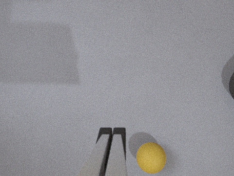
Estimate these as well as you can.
At what distance from the camera does the point at <88, 80> appear, in mm? Answer: approx. 275 millimeters
Which sits in front relative to the camera, the point at <6, 135> or the ball located at <150, 157>? Answer: the ball located at <150, 157>
The point at <105, 50>: more than 180 millimeters from the lens or not? Answer: yes
